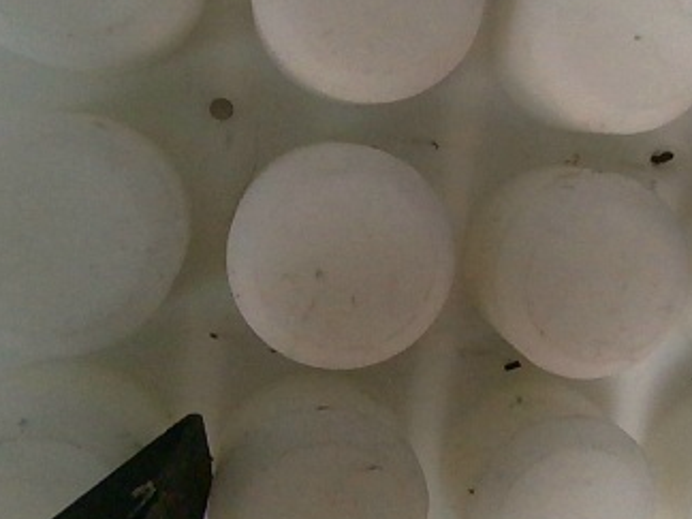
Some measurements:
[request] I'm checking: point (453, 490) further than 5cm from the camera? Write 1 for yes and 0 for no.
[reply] 1
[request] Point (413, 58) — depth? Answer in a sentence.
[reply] Point (413, 58) appears at a camera distance of 9.7cm.
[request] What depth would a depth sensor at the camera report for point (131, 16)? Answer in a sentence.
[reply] From the lens, point (131, 16) is about 9.5cm away.
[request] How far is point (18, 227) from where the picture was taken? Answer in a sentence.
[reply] From the lens, point (18, 227) is about 9.6cm away.
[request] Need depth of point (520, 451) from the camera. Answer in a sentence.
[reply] From the lens, point (520, 451) is about 10.9cm away.
